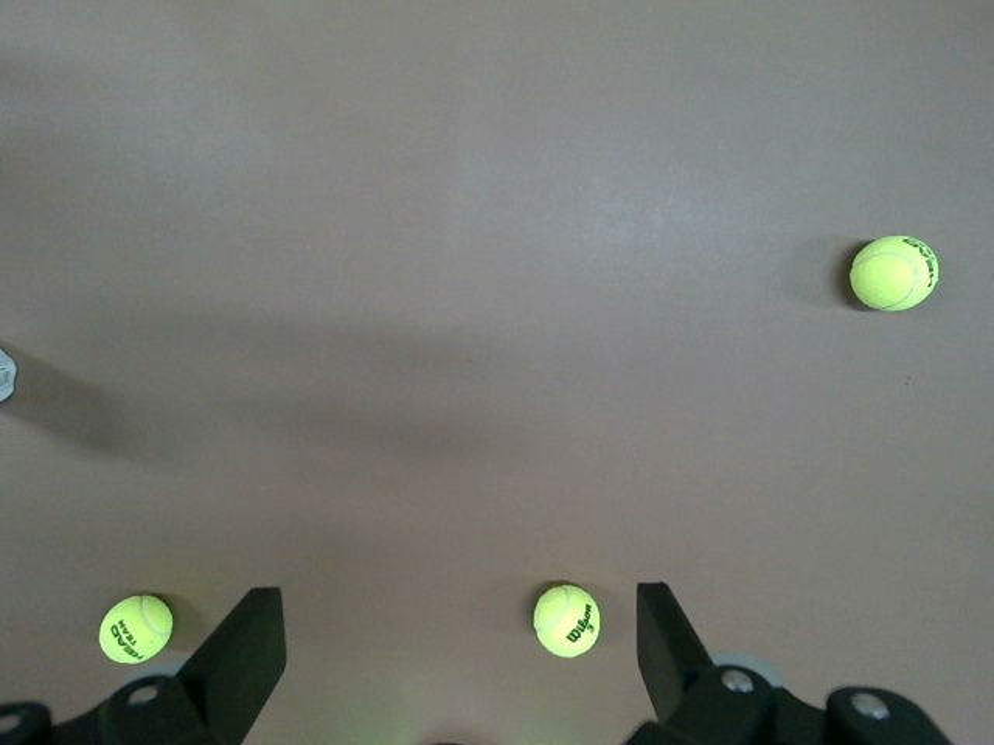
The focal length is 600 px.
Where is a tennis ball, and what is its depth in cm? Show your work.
Position in the image: (895, 272)
Edge pixels: (894, 236), (894, 311)
Size in the image = 311 - 236 = 75 px
Actual size ≈ 6.5 cm
Distance from the camera = focal length × actual size / size in the image = 600 × 6.5 / 75 = 52.0 cm
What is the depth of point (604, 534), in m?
0.632
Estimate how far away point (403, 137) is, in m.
0.569
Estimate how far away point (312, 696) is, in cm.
68.6
